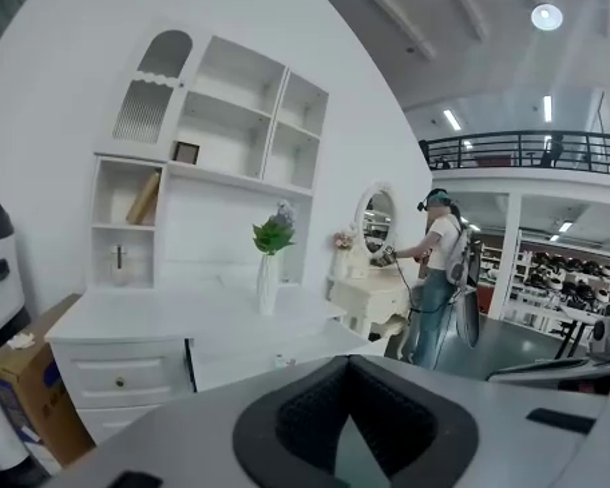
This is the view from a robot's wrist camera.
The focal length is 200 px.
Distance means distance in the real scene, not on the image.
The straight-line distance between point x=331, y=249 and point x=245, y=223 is 0.65 m.
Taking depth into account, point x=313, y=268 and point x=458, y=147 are 4.58 m apart.
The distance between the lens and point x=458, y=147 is 3.53 m.
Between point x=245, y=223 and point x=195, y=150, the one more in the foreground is point x=195, y=150.
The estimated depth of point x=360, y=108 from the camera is 1.48 m.
